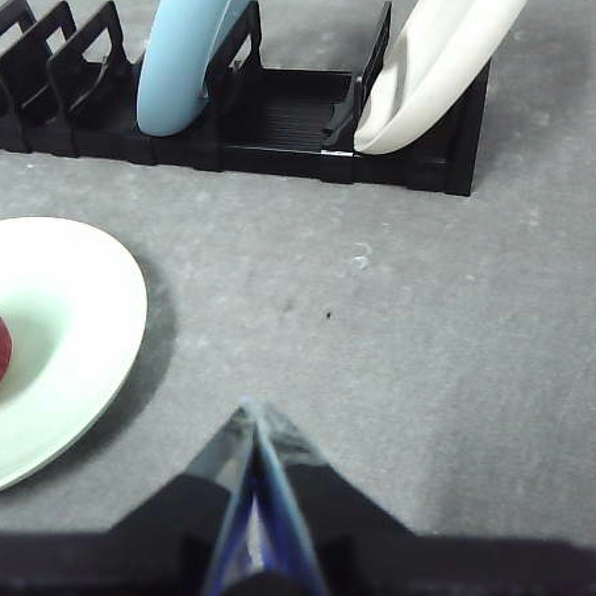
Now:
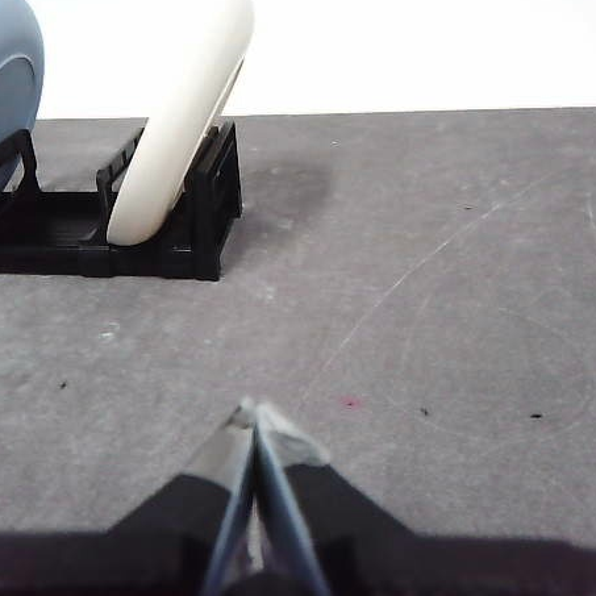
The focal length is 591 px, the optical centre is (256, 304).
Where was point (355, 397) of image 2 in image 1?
out of view
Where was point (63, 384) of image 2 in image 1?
[329, 314]
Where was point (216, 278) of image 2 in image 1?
[468, 192]
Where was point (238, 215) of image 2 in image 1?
[484, 104]
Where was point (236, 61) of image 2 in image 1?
out of view
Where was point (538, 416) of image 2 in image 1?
out of view
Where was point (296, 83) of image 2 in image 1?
out of view
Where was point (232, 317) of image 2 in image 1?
[493, 248]
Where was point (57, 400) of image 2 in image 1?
[326, 332]
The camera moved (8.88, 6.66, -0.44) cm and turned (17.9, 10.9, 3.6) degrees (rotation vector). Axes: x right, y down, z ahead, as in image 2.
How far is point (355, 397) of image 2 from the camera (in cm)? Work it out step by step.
Match in image 1: out of view, so can't triangulate
Estimated depth: about 30.9 cm
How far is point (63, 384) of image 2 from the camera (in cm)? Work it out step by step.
Match in image 1: (329, 314)
Lens distortion: small
With the camera's turn undone = (329, 314) rotated by (-17.9, -10.9, -3.6) degrees = (223, 505)
Shift in x = 223 - 63 = 160 px
Pixels from centre = 223 - 256 = -33 px
Depth = (focal length * move right - pixels from centre * move ahead) / shift = (591 * 8.88 - (-33) * (-0.44)) / 160 = (5248.08 - 14.52) / 160 = 5233.56 / 160 = 32.7 cm
